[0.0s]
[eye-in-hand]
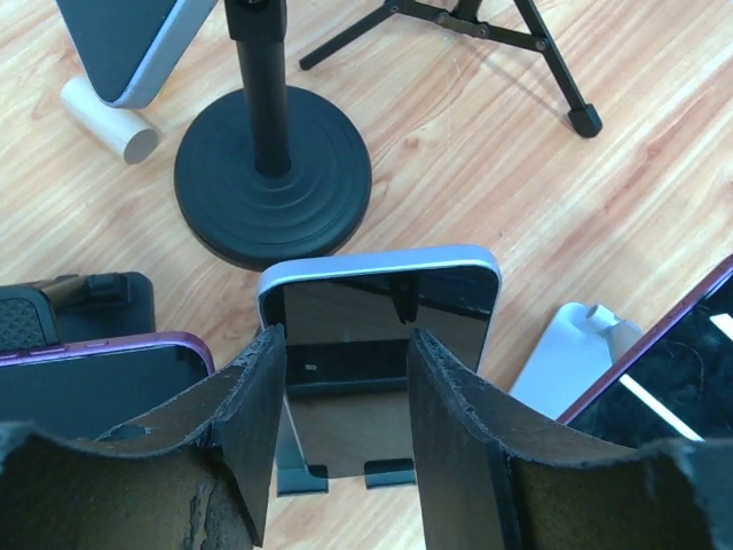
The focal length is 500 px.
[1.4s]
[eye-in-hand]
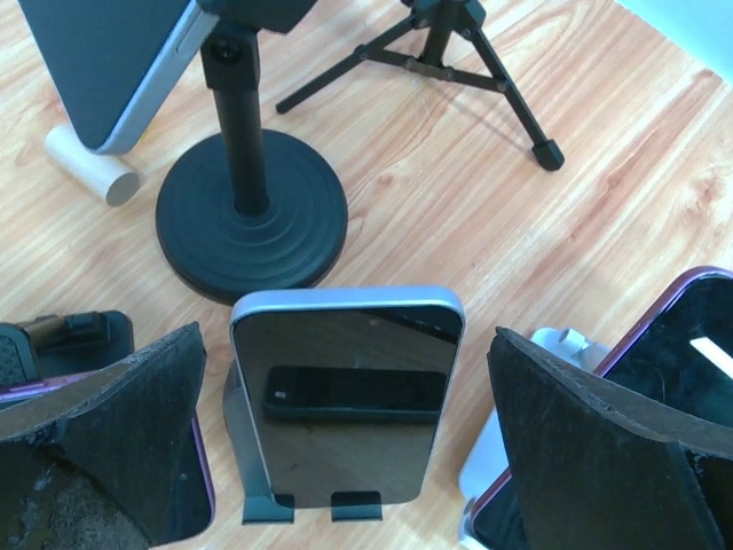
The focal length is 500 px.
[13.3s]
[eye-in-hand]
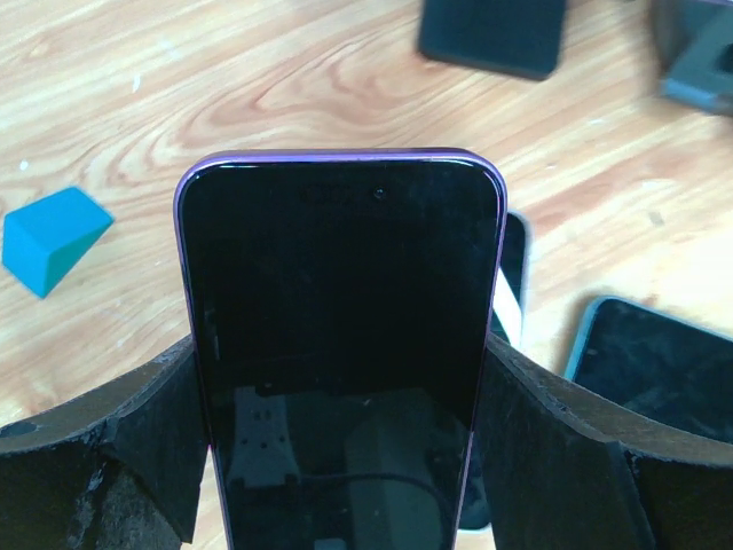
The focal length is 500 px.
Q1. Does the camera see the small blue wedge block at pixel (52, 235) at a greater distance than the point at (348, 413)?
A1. yes

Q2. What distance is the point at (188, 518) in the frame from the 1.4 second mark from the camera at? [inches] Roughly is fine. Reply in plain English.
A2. The camera is separated from the point at (188, 518) in the frame from the 1.4 second mark by 7 inches.

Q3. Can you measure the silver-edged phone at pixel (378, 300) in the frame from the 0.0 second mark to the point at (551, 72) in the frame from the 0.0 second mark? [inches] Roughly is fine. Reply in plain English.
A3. Straight-line distance, the silver-edged phone at pixel (378, 300) in the frame from the 0.0 second mark to the point at (551, 72) in the frame from the 0.0 second mark: 11 inches.

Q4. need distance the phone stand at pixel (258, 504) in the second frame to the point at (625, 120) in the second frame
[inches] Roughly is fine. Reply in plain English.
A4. The distance separating the phone stand at pixel (258, 504) in the second frame and the point at (625, 120) in the second frame is roughly 14 inches.

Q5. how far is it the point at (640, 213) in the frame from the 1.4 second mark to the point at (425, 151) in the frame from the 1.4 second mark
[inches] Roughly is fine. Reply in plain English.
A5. Measured point to point, the point at (640, 213) in the frame from the 1.4 second mark and the point at (425, 151) in the frame from the 1.4 second mark are 6 inches apart.

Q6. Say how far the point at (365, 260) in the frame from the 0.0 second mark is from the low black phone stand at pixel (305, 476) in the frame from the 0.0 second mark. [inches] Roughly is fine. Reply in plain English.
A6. Going straight from the point at (365, 260) in the frame from the 0.0 second mark to the low black phone stand at pixel (305, 476) in the frame from the 0.0 second mark covers 6 inches.

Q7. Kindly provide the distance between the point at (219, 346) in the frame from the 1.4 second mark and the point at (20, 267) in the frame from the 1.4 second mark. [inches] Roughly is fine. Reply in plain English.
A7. The distance from the point at (219, 346) in the frame from the 1.4 second mark to the point at (20, 267) in the frame from the 1.4 second mark is 5 inches.

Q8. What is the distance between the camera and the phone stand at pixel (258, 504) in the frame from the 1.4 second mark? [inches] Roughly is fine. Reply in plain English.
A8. The distance between the camera and the phone stand at pixel (258, 504) in the frame from the 1.4 second mark comes out to 9 inches.

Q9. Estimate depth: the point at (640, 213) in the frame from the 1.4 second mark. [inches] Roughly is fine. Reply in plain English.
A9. The estimated depth of the point at (640, 213) in the frame from the 1.4 second mark from the camera is 13 inches.

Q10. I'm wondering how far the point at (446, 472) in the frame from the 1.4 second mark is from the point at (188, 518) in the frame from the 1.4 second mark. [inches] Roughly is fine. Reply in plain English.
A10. The segment joining the point at (188, 518) in the frame from the 1.4 second mark and the point at (446, 472) in the frame from the 1.4 second mark has a length of 6 inches.

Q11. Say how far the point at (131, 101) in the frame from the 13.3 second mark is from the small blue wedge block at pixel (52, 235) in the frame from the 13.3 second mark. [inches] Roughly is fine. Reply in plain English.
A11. The estimated distance from the small blue wedge block at pixel (52, 235) in the frame from the 13.3 second mark to the point at (131, 101) in the frame from the 13.3 second mark is 3 inches.

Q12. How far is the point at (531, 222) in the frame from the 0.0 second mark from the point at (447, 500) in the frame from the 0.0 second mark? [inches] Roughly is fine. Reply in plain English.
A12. Between the point at (531, 222) in the frame from the 0.0 second mark and the point at (447, 500) in the frame from the 0.0 second mark, the distance is 10 inches.

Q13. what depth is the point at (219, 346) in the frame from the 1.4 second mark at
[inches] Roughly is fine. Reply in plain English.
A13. Measured from the camera, the point at (219, 346) in the frame from the 1.4 second mark is 11 inches away.

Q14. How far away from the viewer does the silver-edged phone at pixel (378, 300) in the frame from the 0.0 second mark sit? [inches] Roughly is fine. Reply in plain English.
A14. The estimated depth of the silver-edged phone at pixel (378, 300) in the frame from the 0.0 second mark from the camera is 5 inches.

